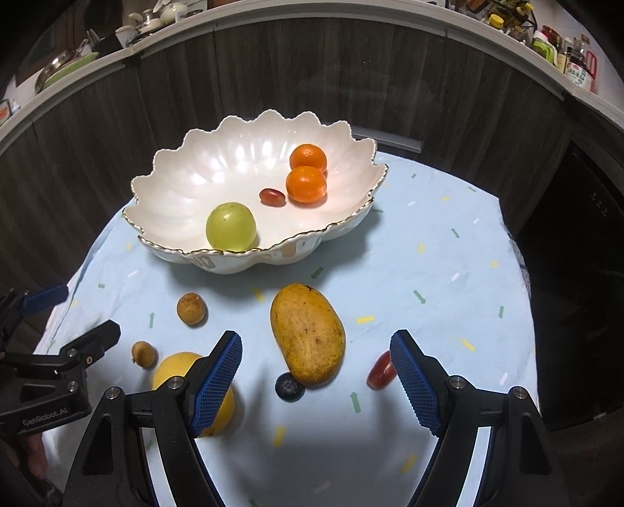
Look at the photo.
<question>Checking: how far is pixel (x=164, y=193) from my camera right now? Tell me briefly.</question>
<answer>About 0.243 m from the camera.</answer>
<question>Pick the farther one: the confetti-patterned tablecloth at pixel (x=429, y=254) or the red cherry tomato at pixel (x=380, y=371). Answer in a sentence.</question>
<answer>The farther one is the confetti-patterned tablecloth.</answer>
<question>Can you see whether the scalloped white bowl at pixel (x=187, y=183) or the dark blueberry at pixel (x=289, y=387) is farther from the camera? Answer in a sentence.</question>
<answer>That's the scalloped white bowl.</answer>
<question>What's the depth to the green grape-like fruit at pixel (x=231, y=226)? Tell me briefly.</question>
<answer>Around 0.193 m.</answer>
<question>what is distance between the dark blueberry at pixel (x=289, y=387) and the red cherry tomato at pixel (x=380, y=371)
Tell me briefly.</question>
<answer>About 0.065 m, straight-line.</answer>
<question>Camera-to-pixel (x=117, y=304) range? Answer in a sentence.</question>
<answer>It's 0.187 m away.</answer>
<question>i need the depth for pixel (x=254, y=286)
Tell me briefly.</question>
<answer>Depth: 0.210 m.</answer>
